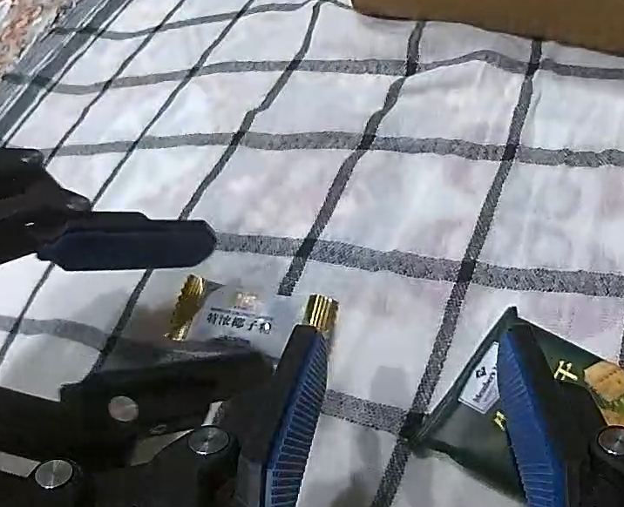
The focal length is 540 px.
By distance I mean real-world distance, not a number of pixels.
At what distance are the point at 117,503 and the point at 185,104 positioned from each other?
22.4 cm

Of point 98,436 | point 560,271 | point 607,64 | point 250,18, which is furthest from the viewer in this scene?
point 250,18

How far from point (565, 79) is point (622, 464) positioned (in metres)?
0.188

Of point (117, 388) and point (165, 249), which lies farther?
point (165, 249)

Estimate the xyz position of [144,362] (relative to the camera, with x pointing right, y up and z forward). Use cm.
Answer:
(-6.4, -4.2, 19.4)

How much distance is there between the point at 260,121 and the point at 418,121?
0.242 feet

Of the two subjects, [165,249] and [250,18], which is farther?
[250,18]

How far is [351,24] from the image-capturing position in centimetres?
26.0

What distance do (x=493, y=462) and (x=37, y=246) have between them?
14.3 centimetres

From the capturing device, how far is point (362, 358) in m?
0.172

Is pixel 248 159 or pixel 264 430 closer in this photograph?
pixel 264 430

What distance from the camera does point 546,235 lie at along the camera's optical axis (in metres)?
0.174

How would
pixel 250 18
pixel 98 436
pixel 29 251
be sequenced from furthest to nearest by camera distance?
pixel 250 18
pixel 29 251
pixel 98 436

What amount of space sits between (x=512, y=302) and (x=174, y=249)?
0.112m

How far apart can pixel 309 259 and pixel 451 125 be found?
0.080 metres

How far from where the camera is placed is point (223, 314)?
0.603 ft

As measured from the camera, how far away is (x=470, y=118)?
0.688 feet

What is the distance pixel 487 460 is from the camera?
135 mm

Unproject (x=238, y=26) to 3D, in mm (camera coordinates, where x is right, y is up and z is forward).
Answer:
(-47, 130, 293)

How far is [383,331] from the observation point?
174 mm

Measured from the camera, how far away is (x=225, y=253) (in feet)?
0.685

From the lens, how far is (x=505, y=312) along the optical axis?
0.161 m

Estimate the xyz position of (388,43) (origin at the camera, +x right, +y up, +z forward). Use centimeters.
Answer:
(3.5, 10.1, 24.4)
